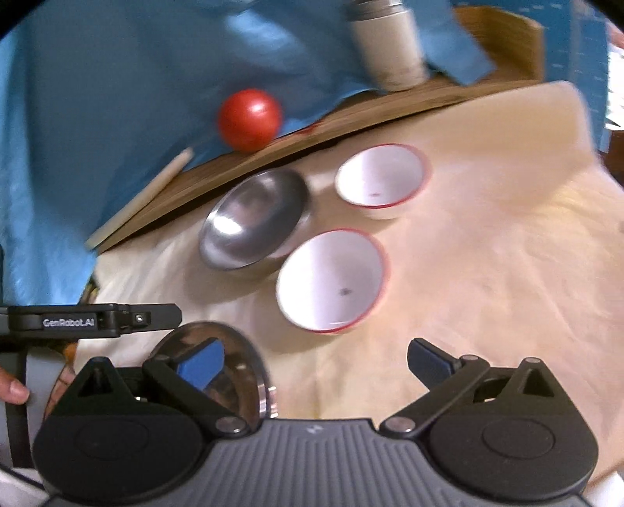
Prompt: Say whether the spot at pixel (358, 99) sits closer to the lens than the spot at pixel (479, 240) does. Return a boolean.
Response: false

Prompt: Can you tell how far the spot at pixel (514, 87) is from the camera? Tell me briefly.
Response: Depth: 21.3 cm.

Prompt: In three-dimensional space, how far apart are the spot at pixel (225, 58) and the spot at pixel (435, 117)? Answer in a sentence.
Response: The distance is about 23.6 cm.

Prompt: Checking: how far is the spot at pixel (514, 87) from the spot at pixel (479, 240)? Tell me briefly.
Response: Just about 19.3 cm.

